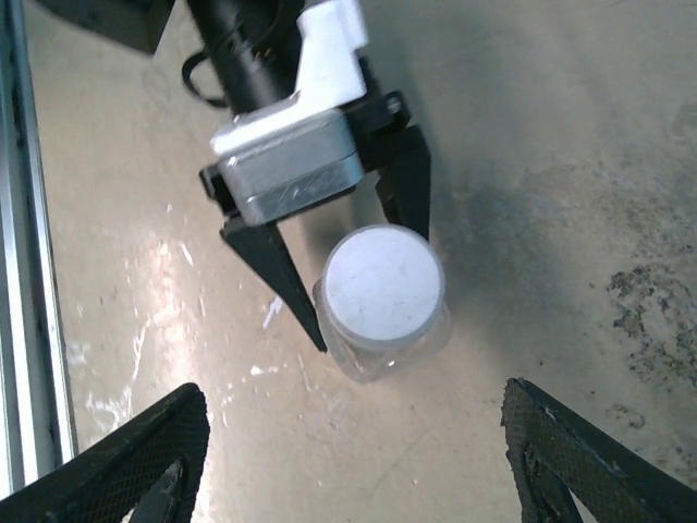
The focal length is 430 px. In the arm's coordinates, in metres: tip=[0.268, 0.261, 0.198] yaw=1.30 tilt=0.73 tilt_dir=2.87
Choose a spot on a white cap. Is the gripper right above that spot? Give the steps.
White cap: pixel (383, 287)
Going straight down, the gripper lands at: (358, 380)
Offset right in the picture ~ 0.009 m
Offset up in the picture ~ 0.032 m
Picture right, in the arm's axes = (cos(yaw), sin(yaw)) = (cos(1.30), sin(1.30)) = (0.267, 0.964)
Picture up, in the arm's axes = (-sin(yaw), cos(yaw)) = (-0.964, 0.267)
Move = offset right * picture right + offset up * picture up = 0.009 * (0.267, 0.964) + 0.032 * (-0.964, 0.267) = (-0.028, 0.017) m
Target = tip + move = (0.268, 0.261) + (-0.028, 0.017) = (0.240, 0.278) m
Distance to move = sqrt((-0.028)**2 + 0.017**2) = 0.033 m
Lined up (within 0.02 m)? 0.033 >= 0.02, so no
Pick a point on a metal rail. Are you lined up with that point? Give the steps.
Metal rail: pixel (22, 272)
Going straight down, the gripper lands at: (358, 380)
Offset right in the picture ~ -0.250 m
Offset up in the picture ~ 0.077 m
Picture right, in the arm's axes = (cos(yaw), sin(yaw)) = (cos(1.30), sin(1.30)) = (0.267, 0.964)
Picture up, in the arm's axes = (-sin(yaw), cos(yaw)) = (-0.964, 0.267)
Move = offset right * picture right + offset up * picture up = -0.250 * (0.267, 0.964) + 0.077 * (-0.964, 0.267) = (-0.141, -0.220) m
Target = tip + move = (0.268, 0.261) + (-0.141, -0.220) = (0.127, 0.041) m
Distance to move = sqrt((-0.141)**2 + (-0.220)**2) = 0.261 m
Lined up (within 0.02 m)? 0.261 >= 0.02, so no
